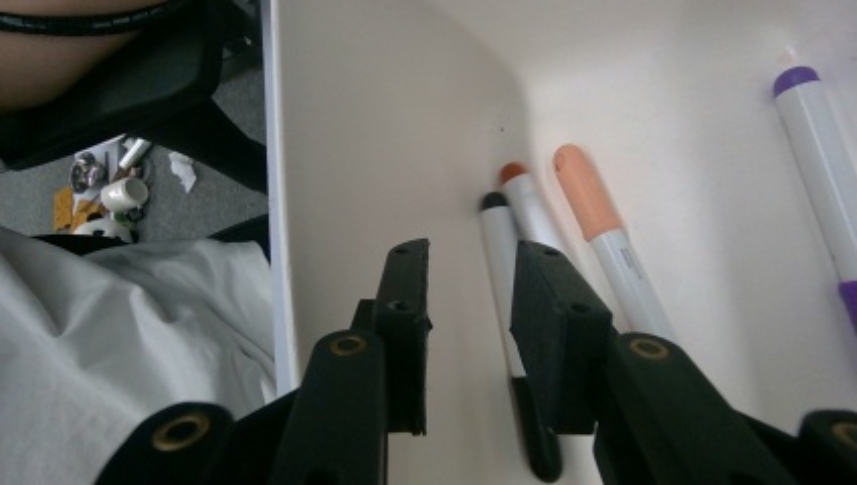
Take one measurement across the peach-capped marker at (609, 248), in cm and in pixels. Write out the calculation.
Physical size ≈ 1.5 cm
Edge pixels: (596, 255), (629, 239)
Size in the image = √((629 − 596)² + (255 − 239)²) = 37 px
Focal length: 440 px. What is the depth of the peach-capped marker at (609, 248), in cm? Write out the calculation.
Depth = focal length × physical size ÷ size in the image = 440 × 1.5 ÷ 37 = 17.8 cm
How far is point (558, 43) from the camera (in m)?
0.207
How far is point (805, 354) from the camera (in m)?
0.170
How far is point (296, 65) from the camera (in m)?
0.112
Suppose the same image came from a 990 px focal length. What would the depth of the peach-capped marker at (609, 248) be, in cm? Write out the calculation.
Depth = focal length × physical size ÷ size in the image = 990 × 1.5 ÷ 37 = 40.1 cm
